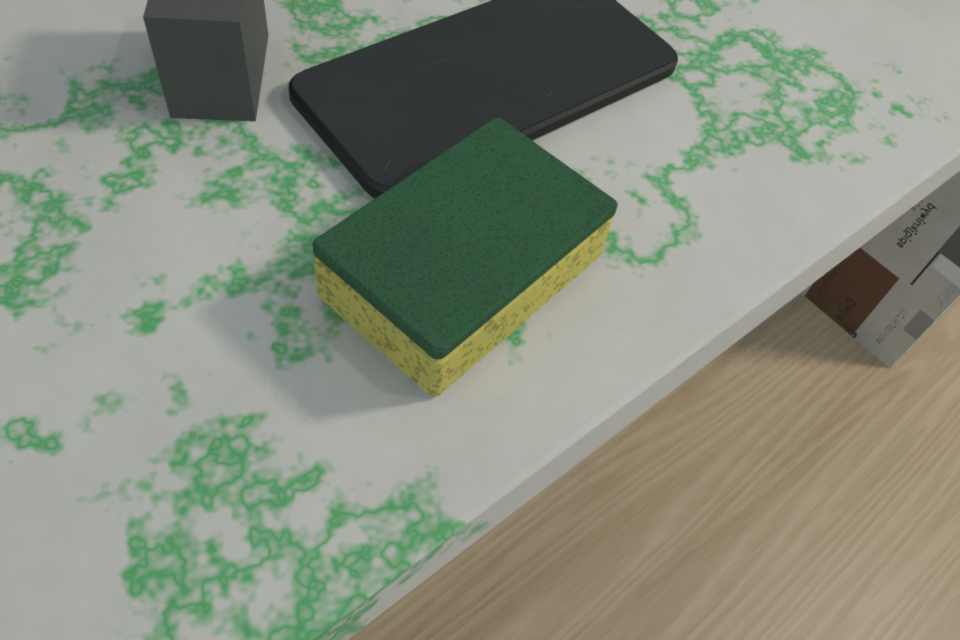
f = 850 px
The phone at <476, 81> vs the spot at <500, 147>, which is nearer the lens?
the spot at <500, 147>
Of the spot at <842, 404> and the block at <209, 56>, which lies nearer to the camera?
the block at <209, 56>
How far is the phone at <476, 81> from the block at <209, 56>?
106 mm
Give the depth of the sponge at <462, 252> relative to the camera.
271 mm
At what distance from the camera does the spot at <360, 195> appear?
320 mm
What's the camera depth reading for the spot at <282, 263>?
298 mm
